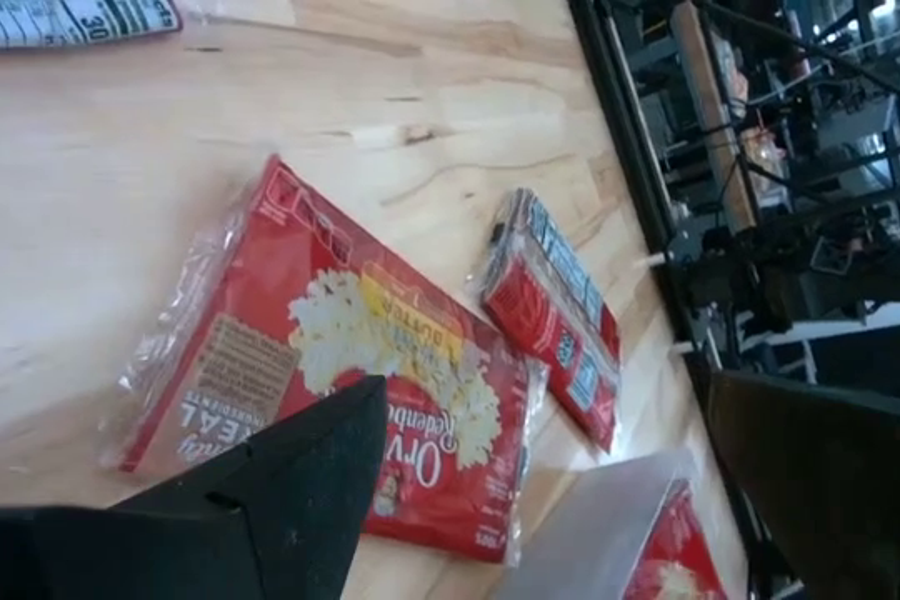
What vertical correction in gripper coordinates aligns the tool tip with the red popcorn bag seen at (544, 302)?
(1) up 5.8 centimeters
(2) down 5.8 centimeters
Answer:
2
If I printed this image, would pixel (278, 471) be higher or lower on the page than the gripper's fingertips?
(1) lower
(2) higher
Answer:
1
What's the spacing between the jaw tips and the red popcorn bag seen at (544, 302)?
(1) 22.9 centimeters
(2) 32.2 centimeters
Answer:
1
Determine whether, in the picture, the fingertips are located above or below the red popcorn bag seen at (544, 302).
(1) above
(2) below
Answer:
2
